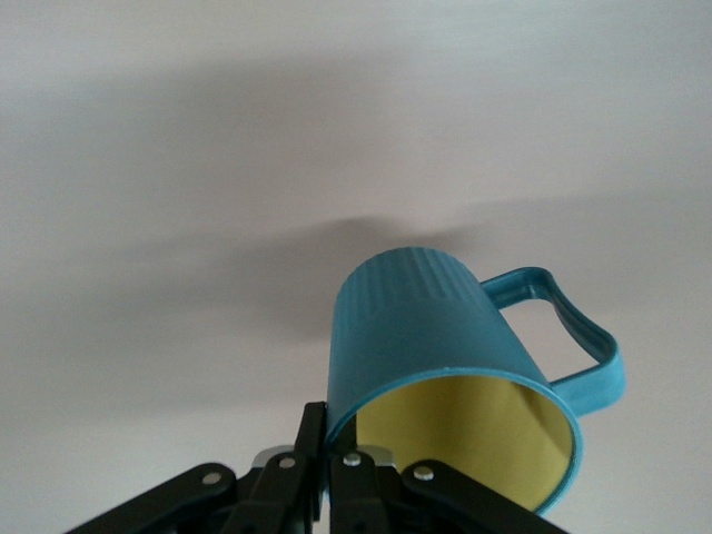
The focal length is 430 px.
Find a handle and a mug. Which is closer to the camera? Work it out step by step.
Handle: at (590, 389), depth ≈ 14.7 cm
Mug: at (434, 375), depth ≈ 12.6 cm
Depths: 12.6 < 14.7
Closer to the camera: mug
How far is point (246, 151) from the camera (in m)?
0.258
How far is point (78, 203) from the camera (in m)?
0.274
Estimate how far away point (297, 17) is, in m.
0.226
